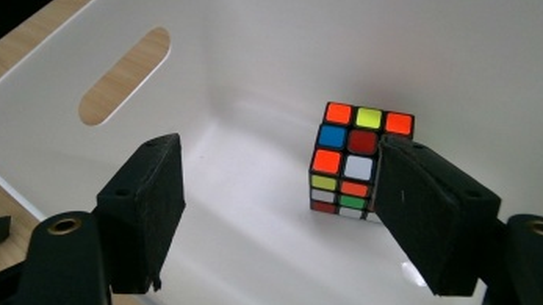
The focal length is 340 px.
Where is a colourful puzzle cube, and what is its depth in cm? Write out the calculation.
Position in the image: (354, 125)
Edges: (348, 217), (369, 108)
Size in the image = sqrt((369 - 348)^2 + (217 - 108)^2) = 111 px
Physical size: about 7.6 cm
Distance = focal length * physical size / size in the image = 340 * 7.6 / 111 = 23.3 cm
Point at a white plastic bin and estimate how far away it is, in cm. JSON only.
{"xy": [442, 41], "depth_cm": 18.1}
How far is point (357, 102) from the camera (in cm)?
24.5
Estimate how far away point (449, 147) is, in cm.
22.4
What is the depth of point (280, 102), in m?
0.291
